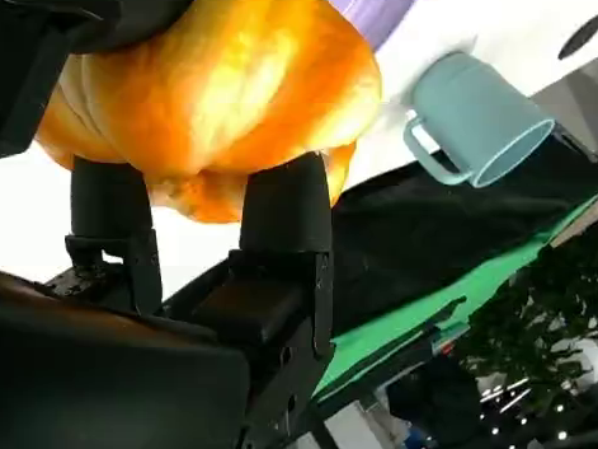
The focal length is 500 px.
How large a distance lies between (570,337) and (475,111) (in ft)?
11.811

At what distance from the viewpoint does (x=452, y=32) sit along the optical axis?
1.311 feet

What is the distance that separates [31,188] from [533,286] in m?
3.765

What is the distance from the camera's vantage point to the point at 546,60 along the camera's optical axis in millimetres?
573

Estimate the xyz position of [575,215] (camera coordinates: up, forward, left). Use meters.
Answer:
(0.016, 0.959, -0.510)

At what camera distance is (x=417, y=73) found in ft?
1.379

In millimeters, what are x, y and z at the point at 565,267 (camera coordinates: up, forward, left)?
(-288, 3430, -1761)

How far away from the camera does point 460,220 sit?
891 millimetres

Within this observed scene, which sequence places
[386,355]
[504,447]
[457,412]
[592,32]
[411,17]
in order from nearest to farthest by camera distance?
1. [411,17]
2. [592,32]
3. [386,355]
4. [457,412]
5. [504,447]

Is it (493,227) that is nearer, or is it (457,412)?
(493,227)

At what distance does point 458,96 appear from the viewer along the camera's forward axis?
417 millimetres

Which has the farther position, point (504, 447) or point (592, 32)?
point (504, 447)

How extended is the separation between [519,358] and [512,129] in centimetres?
357.8

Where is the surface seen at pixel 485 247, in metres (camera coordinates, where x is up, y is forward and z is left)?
(-0.039, 0.860, -0.311)

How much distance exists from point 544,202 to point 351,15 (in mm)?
732

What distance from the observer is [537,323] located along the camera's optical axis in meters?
3.538

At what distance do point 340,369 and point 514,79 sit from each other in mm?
551

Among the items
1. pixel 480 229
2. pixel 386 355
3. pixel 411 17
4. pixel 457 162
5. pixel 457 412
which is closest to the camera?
pixel 411 17

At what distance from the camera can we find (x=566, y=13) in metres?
0.504

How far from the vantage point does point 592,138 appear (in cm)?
194.3

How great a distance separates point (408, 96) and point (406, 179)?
516mm

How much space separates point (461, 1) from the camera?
1.216ft

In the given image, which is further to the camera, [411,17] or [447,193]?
[447,193]
